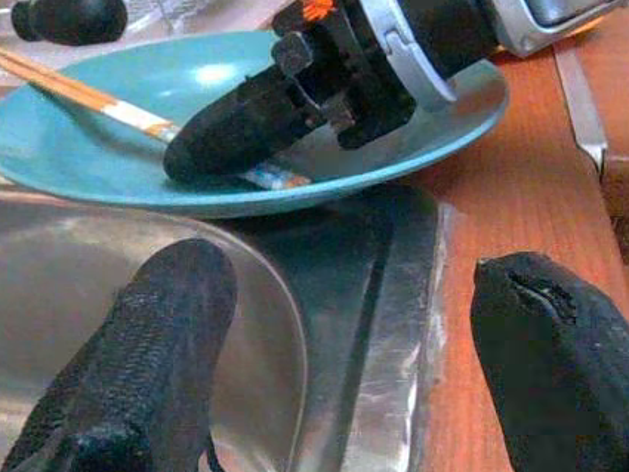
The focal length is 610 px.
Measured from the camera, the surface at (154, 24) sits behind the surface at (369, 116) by 22.4 centimeters.
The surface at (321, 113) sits 22.7 centimeters from the camera.
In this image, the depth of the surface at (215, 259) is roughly 9.9 centimeters.
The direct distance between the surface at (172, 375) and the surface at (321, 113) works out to 17.1 centimeters.
